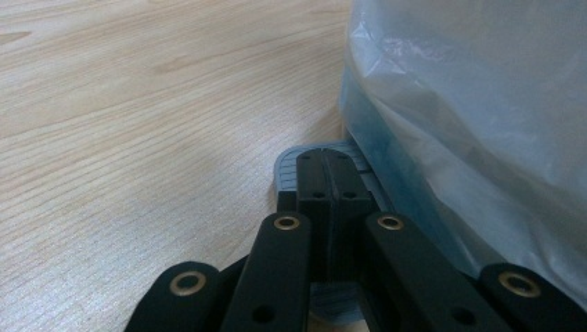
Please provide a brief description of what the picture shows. A black gripper is positioned over a ribbed blue-grey object on a light wood-grain surface, beside something blue covered in translucent plastic.
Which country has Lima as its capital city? Lima is the capital city of Peru.
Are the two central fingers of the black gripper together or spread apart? Together
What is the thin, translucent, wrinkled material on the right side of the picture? Plastic film or bag
How far away from the viewer does the blue-grey pedal at (287, 169) sit? No need to be exact. 122 mm
Please report the distance between the lens and the point at (51, 157). No need to be exact. 117 mm
From this vantage point, how far off is the point at (360, 194)? No need to be exact. 82 mm
